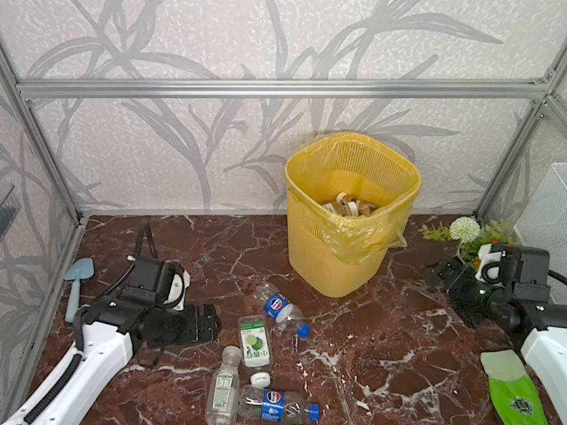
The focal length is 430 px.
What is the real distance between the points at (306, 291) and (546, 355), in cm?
59.2
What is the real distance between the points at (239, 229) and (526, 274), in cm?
74.6
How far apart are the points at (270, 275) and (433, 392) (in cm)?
45.9
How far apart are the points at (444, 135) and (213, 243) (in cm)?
66.9
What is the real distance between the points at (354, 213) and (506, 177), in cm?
47.6
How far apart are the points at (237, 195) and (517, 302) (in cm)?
81.6
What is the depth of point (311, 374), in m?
0.93
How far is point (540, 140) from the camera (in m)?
1.04
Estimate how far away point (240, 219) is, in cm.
123.4
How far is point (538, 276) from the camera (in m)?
0.62
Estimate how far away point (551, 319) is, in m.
0.57
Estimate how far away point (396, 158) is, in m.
0.94
